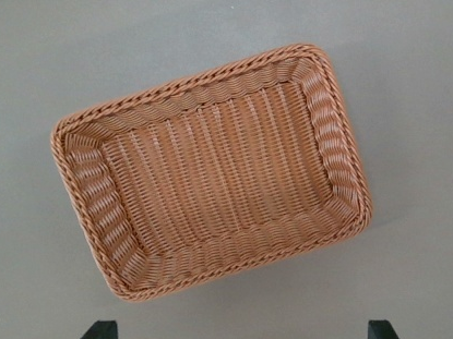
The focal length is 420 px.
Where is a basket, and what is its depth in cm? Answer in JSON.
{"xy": [203, 177], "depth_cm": 56.1}
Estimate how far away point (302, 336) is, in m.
0.604
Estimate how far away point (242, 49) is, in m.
0.543
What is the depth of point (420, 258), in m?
0.597
